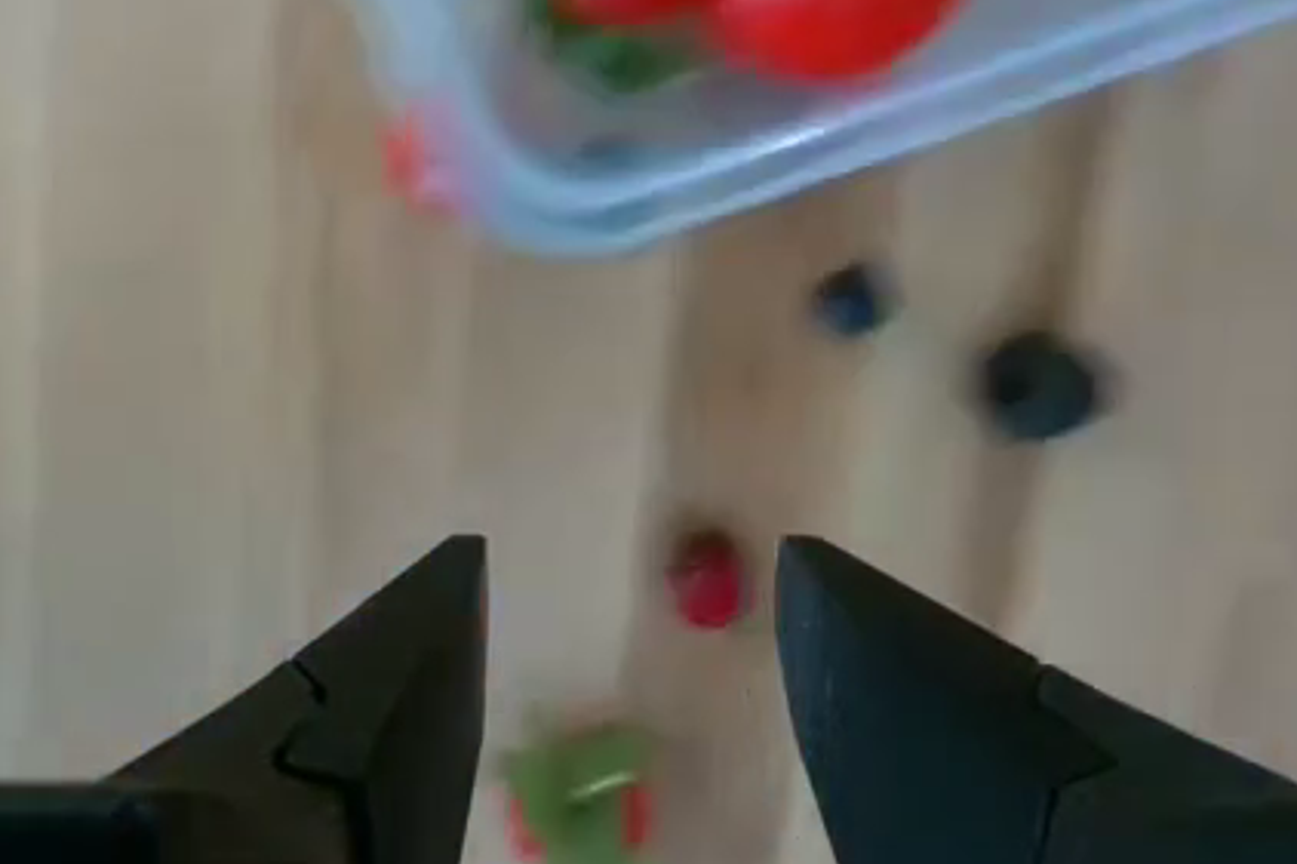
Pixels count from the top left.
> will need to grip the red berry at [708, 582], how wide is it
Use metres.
Approximately 0.018 meters.
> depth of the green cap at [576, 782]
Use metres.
Approximately 0.232 meters.
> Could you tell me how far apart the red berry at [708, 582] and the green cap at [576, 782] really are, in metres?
Approximately 0.061 meters.
